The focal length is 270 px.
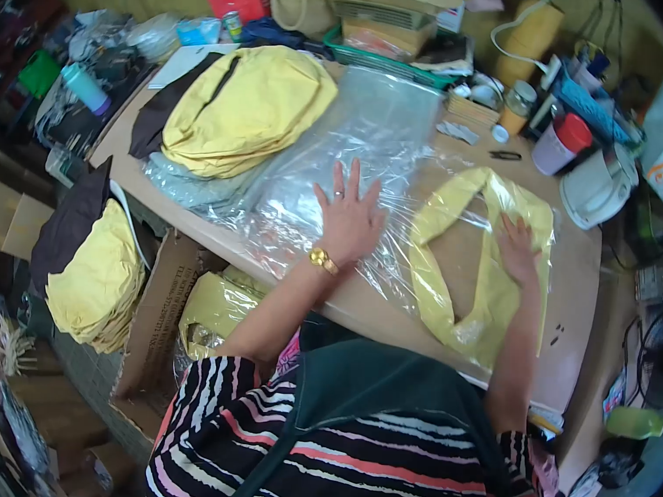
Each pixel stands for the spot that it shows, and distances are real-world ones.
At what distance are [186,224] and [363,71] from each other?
55.6 cm

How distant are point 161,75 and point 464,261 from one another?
106.3cm

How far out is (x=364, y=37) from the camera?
478 mm

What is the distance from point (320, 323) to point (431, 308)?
0.213 m

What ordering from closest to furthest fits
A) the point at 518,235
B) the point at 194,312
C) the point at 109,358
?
the point at 518,235
the point at 194,312
the point at 109,358

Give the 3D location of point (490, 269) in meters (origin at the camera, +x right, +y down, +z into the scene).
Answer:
(0.284, 0.035, 0.419)

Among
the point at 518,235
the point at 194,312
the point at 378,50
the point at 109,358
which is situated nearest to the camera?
the point at 518,235

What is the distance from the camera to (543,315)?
0.386m

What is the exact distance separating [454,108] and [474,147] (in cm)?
10.7

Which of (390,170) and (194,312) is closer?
(390,170)

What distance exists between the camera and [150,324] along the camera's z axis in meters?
0.674

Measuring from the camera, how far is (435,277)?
397mm

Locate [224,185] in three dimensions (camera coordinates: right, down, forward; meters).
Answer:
(-0.191, -0.113, 0.448)

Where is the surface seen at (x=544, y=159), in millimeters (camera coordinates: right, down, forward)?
(516, -214, 472)

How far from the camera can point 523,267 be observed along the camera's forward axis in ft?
1.227

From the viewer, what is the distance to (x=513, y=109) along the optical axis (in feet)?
1.506

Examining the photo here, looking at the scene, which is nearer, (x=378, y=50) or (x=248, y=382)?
(x=248, y=382)

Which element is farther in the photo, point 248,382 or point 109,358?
point 109,358

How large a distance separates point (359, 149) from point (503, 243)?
313mm

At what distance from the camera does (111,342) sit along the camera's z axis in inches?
23.46

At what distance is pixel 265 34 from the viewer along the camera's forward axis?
58.8cm

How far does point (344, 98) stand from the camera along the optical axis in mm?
543

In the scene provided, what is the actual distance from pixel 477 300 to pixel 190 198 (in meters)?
0.539
